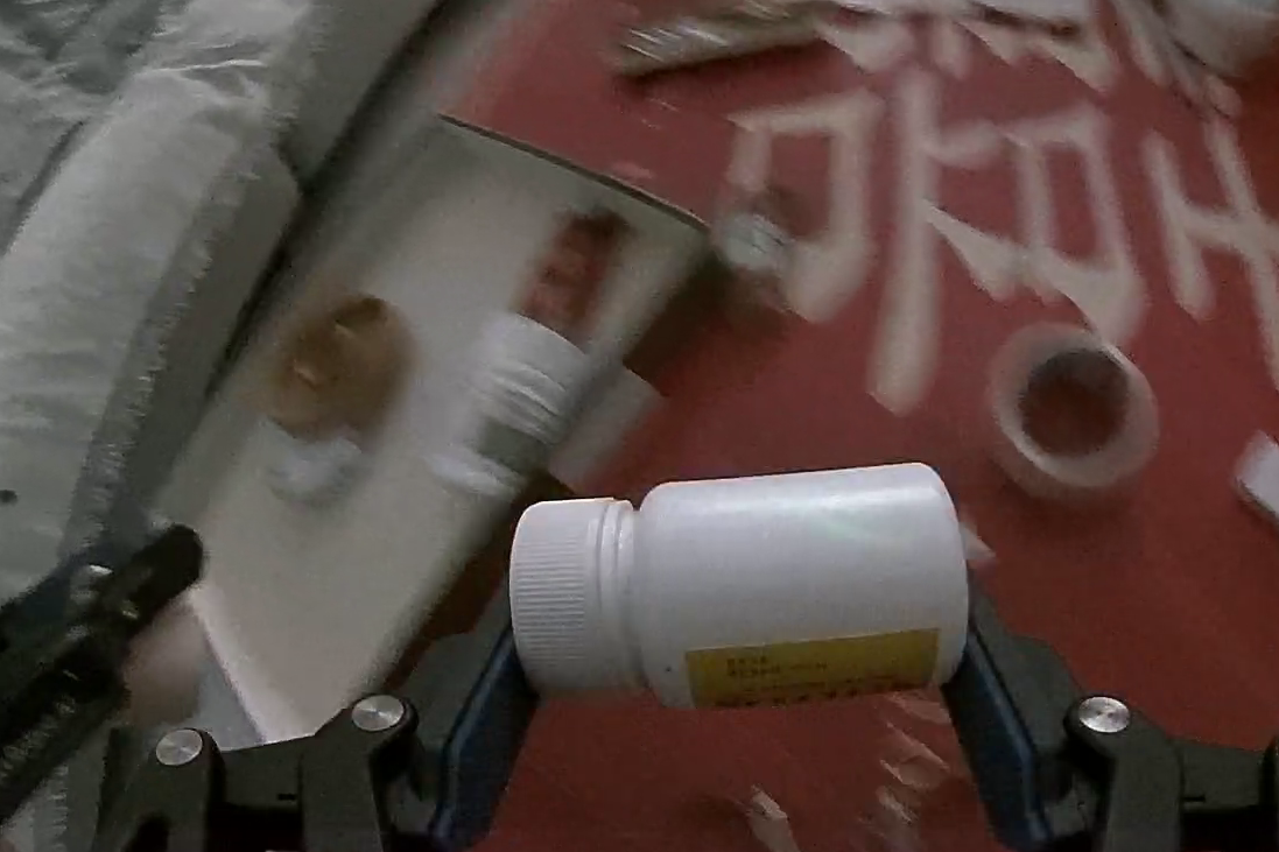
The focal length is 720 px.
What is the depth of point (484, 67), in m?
0.440
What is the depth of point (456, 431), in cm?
25.5
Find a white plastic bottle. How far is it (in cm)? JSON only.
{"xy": [747, 582], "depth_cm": 9.0}
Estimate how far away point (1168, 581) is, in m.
0.211
